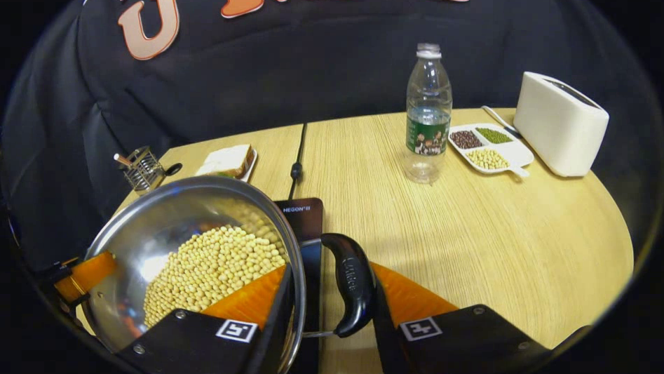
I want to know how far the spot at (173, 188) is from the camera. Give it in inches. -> approx. 8.4 in
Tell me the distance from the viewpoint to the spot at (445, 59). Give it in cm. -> approx. 45.8 cm
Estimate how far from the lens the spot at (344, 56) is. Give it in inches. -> approx. 19.0 in
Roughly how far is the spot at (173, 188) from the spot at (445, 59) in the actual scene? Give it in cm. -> approx. 68.0 cm
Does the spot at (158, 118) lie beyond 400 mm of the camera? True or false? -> true
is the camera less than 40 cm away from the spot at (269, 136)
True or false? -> false
